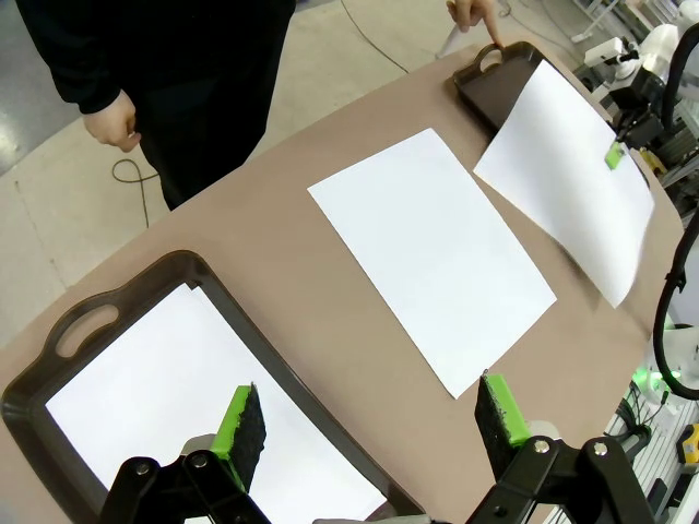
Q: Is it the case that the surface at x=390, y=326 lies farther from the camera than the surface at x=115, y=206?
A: no
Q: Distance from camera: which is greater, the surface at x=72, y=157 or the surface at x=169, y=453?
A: surface at x=72, y=157
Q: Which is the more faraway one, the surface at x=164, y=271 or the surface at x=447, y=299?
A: surface at x=447, y=299
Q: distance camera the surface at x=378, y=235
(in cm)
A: 45.6
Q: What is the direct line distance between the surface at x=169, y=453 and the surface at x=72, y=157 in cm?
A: 144.6
